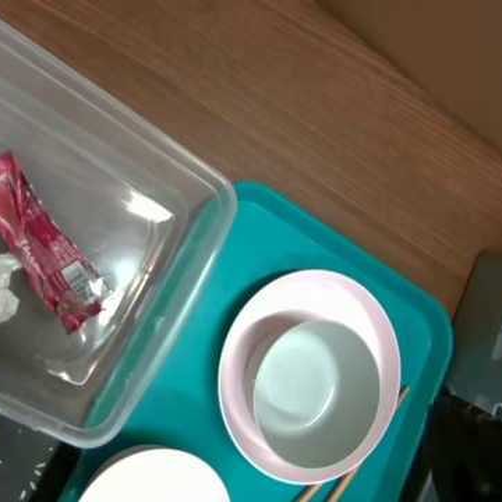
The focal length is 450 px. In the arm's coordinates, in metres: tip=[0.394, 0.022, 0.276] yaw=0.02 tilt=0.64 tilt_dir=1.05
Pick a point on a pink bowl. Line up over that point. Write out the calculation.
Pink bowl: at (314, 294)
Spot straight below the gripper: (85, 324)
Error right in the image ~ 0.204 m
Error up in the image ~ 0.022 m
Image right, in the arm's axes = (cos(yaw), sin(yaw)) = (cos(0.02), sin(0.02)) = (1.000, 0.020)
Image up, in the arm's axes = (-sin(yaw), cos(yaw)) = (-0.020, 1.000)
Move = error right * image right + error up * image up = 0.204 * (1.000, 0.020) + 0.022 * (-0.020, 1.000) = (0.204, 0.026) m
Target = tip + move = (0.394, 0.022) + (0.204, 0.026) = (0.598, 0.048) m
Length of the move = sqrt(0.204**2 + 0.026**2) = 0.206 m
Lined up already (within 0.02 m)? 0.206 >= 0.02, so no
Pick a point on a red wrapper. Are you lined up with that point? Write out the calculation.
Red wrapper: at (66, 280)
Spot straight below the gripper: (85, 324)
Error right in the image ~ -0.014 m
Error up in the image ~ 0.031 m
Image right, in the arm's axes = (cos(yaw), sin(yaw)) = (cos(0.02), sin(0.02)) = (1.000, 0.020)
Image up, in the arm's axes = (-sin(yaw), cos(yaw)) = (-0.020, 1.000)
Move = error right * image right + error up * image up = -0.014 * (1.000, 0.020) + 0.031 * (-0.020, 1.000) = (-0.015, 0.031) m
Target = tip + move = (0.394, 0.022) + (-0.015, 0.031) = (0.379, 0.053) m
Length of the move = sqrt((-0.015)**2 + 0.031**2) = 0.034 m
Lined up (within 0.02 m)? 0.034 >= 0.02, so no
